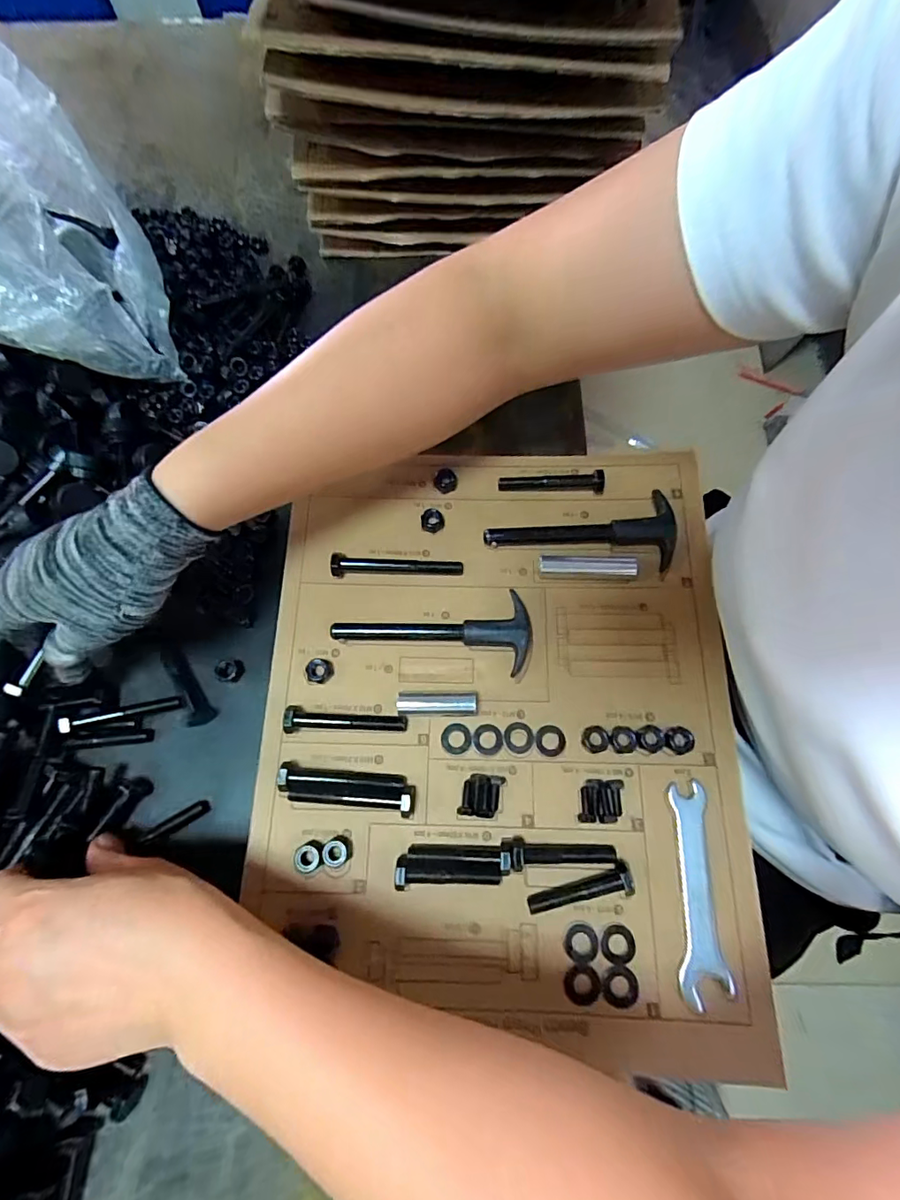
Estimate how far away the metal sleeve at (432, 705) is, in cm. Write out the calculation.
Edges: (396, 703), (478, 703)
Real span parallel to the image plane: about 5.3 cm
Apparent span = 478 - 396 = 82 px
Focal length: about 510 px
Distance from the camera = focal length * real span / apparent span = 510 * 5.3 / 82 = 33.0 cm
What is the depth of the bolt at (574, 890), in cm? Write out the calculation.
Edges: (530, 914), (631, 875)
Real span parallel to the image plane: about 6.2 cm
Apparent span = sqrt((631 - 530)^2 + (914 - 875)^2) = 108 px
Distance from the camera = focal length * real span / apparent span = 510 * 6.2 / 108 = 29.3 cm
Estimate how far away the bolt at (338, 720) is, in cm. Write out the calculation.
Edges: (282, 719), (407, 719)
Real span parallel to the image plane: about 7.9 cm
Apparent span = 407 - 282 = 125 px
Distance from the camera = focal length * real span / apparent span = 510 * 7.9 / 125 = 32.2 cm
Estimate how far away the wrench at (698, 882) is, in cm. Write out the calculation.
Edges: (670, 784), (705, 1011)
Real span parallel to the image plane: about 13.2 cm
Apparent span = sqrt((705 - 670)^2 + (1011 - 784)^2) = 230 px
Distance from the camera = focal length * real span / apparent span = 510 * 13.2 / 230 = 29.3 cm
